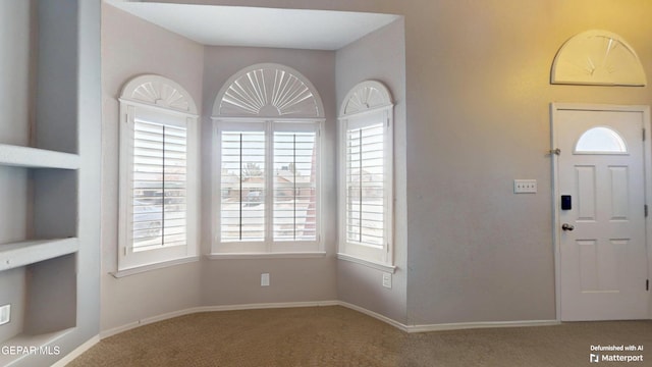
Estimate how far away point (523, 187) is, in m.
2.797
